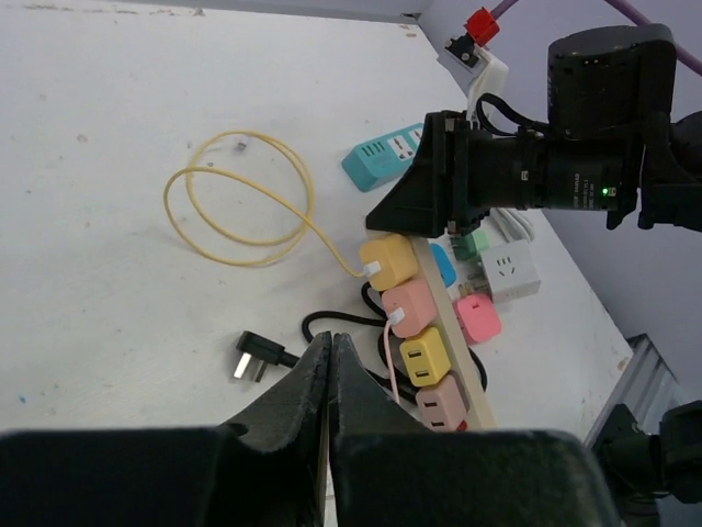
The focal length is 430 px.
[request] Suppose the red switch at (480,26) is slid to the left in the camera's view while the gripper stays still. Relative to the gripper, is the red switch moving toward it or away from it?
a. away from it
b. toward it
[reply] b
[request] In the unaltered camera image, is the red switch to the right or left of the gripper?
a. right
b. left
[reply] a
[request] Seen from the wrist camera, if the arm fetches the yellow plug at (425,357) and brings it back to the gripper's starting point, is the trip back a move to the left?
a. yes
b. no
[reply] a
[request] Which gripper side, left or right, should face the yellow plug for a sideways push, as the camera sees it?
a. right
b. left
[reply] a
